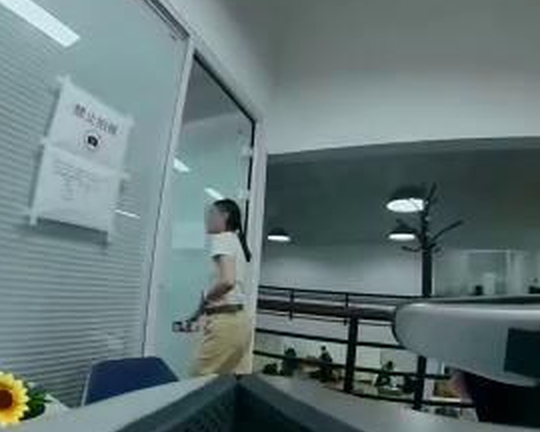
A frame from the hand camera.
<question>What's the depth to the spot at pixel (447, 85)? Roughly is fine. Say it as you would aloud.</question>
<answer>Two hundred eleven centimetres.</answer>
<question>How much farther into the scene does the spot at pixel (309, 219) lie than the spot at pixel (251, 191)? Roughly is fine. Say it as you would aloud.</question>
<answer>Two hundred twenty-two centimetres.</answer>
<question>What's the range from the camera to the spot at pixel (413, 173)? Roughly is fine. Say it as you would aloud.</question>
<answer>Three hundred sixty-two centimetres.</answer>
